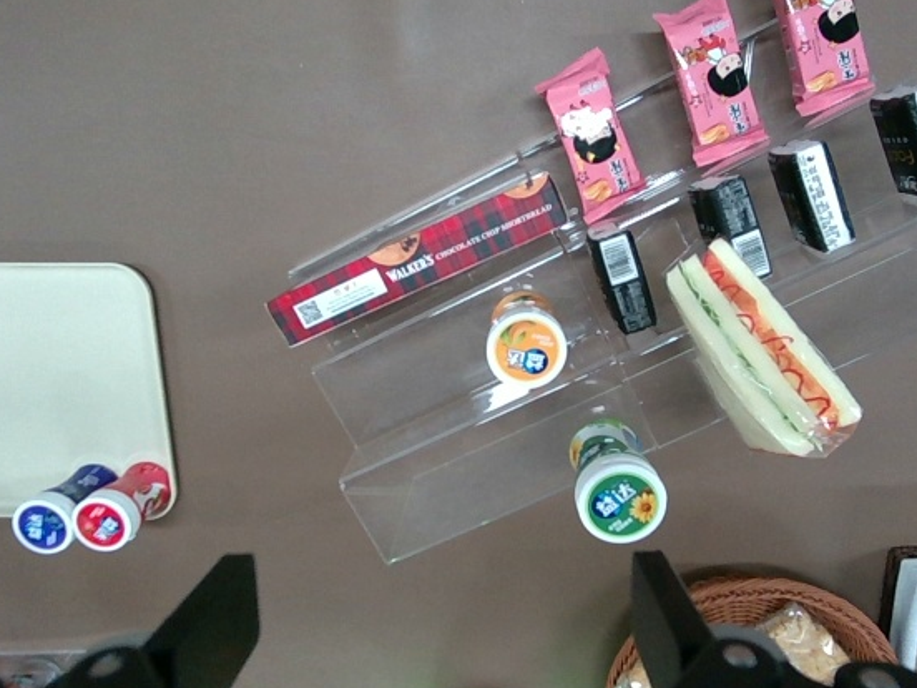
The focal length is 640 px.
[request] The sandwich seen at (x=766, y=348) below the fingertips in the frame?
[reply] no
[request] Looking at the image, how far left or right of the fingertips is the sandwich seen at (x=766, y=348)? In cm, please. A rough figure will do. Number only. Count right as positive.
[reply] 18
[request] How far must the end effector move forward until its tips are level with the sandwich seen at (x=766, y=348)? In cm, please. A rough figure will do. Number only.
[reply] 24
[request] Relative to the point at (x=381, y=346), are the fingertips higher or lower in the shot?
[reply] lower
